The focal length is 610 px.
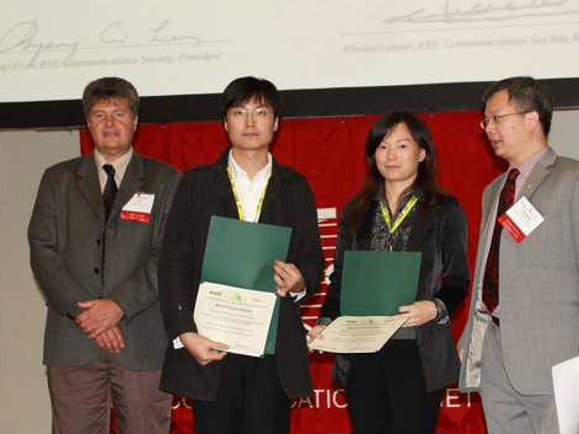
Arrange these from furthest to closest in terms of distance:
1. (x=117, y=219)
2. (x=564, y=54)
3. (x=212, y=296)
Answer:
(x=564, y=54), (x=117, y=219), (x=212, y=296)

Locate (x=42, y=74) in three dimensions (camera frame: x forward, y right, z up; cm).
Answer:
(361, -142, 82)

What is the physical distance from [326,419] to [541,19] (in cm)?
246

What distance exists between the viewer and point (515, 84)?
2140mm

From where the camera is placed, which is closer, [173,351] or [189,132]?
[173,351]

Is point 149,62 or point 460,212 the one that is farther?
point 149,62

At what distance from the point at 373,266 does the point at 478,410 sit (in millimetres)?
1649

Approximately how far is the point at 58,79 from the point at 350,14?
1716 mm

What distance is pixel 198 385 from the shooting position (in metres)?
2.02

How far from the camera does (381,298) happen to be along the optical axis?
2.07 metres

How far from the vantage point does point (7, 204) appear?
13.0ft

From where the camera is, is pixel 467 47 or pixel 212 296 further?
pixel 467 47

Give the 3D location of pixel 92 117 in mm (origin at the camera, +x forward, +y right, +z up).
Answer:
(2689, -848, 430)

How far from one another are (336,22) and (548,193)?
1766 mm

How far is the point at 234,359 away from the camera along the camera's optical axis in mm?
2055

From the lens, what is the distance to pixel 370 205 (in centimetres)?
232

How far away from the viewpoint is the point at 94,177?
2690mm

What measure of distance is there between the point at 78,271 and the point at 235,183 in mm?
840

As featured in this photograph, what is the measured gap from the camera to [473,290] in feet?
7.30

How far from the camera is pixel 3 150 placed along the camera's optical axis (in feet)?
13.1

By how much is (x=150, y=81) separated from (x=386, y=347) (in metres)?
2.17

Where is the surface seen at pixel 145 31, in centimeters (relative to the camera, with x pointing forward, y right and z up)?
(351, -81, 105)

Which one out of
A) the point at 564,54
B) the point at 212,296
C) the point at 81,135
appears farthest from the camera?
the point at 81,135
